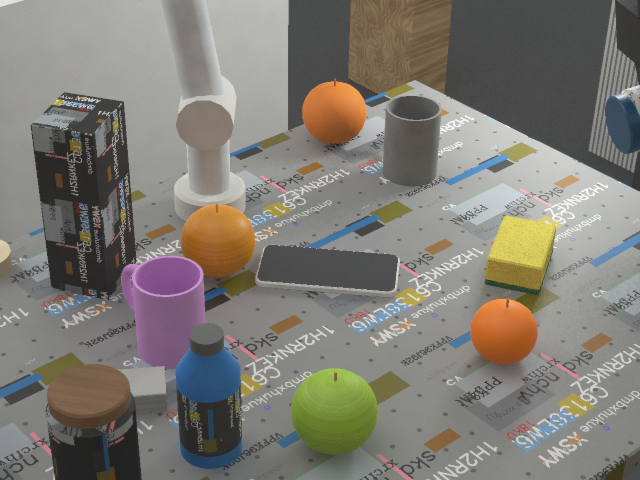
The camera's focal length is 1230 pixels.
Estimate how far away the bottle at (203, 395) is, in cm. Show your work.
Actual span ≈ 5.6 cm
Edges: (177, 396), (240, 395)
Apparent span = sqrt((240 - 177)^2 + (396 - 395)^2) = 63 px
Distance from the camera = focal length * actual span / apparent span = 1230 * 5.6 / 63 = 109.3 cm
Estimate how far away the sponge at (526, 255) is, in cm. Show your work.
Actual span ≈ 6.4 cm
Edges: (491, 248), (549, 260)
Apparent span = sqrt((549 - 491)^2 + (260 - 248)^2) = 59 px
Distance from the camera = focal length * actual span / apparent span = 1230 * 6.4 / 59 = 133.4 cm
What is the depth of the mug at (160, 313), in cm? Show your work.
Actual span ≈ 6.9 cm
Edges: (136, 320), (204, 303)
Apparent span = sqrt((204 - 136)^2 + (320 - 303)^2) = 70 px
Distance from the camera = focal length * actual span / apparent span = 1230 * 6.9 / 70 = 121.2 cm
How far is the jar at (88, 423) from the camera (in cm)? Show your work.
Actual span ≈ 7.1 cm
Edges: (48, 427), (136, 419)
Apparent span = sqrt((136 - 48)^2 + (427 - 419)^2) = 88 px
Distance from the camera = focal length * actual span / apparent span = 1230 * 7.1 / 88 = 99.2 cm
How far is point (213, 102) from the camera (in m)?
1.373
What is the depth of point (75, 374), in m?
1.019
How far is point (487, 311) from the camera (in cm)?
123.7
